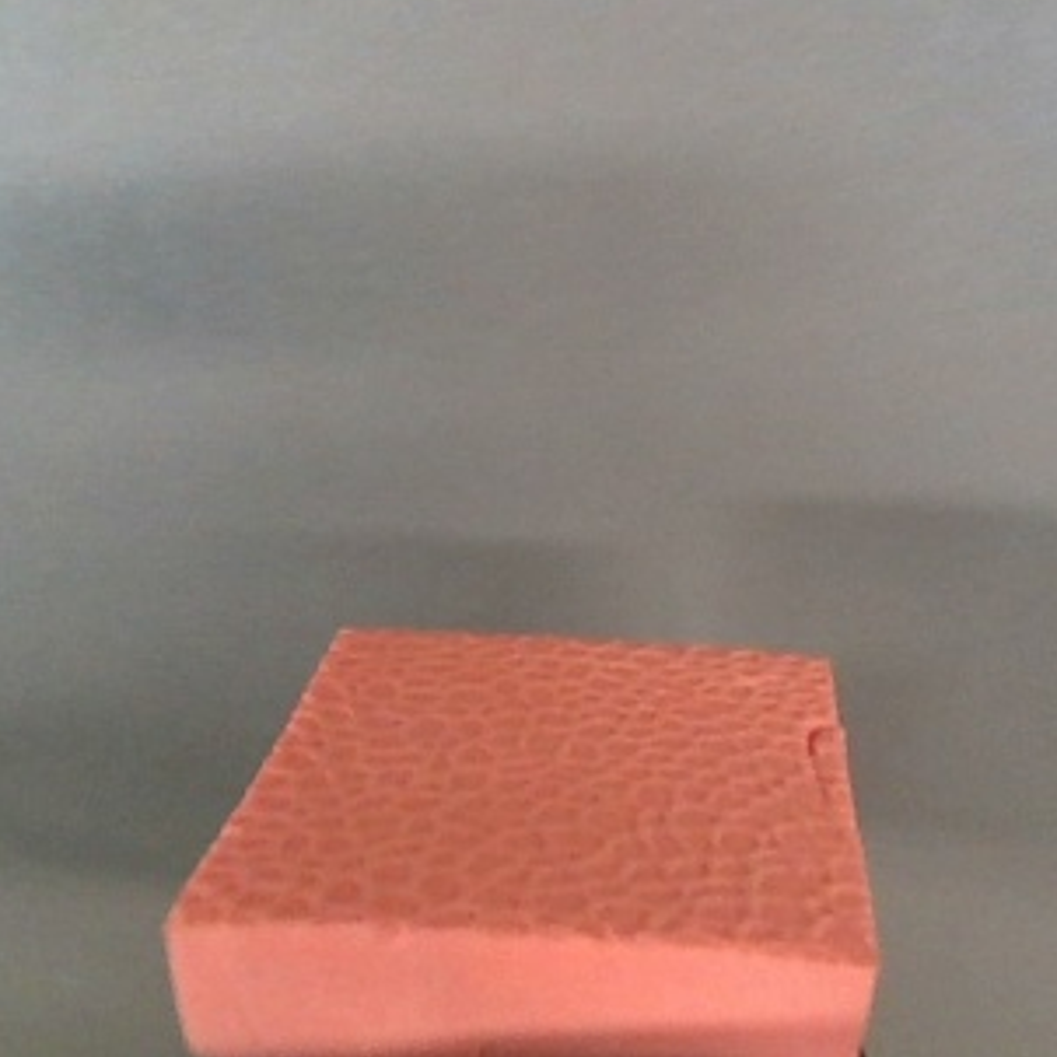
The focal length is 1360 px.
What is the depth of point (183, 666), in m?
0.260
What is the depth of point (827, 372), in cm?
22.8
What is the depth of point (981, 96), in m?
0.212
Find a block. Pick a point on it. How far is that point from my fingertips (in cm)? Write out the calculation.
Where the fingertips would meet: pixel (556, 1002), depth ≈ 16.4 cm
Block: pixel (523, 943), depth ≈ 10.8 cm
Ahead = object depth - fingertip depth = 10.8 - 16.4 = -5.6 cm
Right of the fingertips ≈ 0.1 cm
Down from the fingertips ≈ -2.5 cm
Total distance = √(ahead² + right² + down²) = √((-5.6)² + 0.1² + (-2.5)²) = 6.1 cm
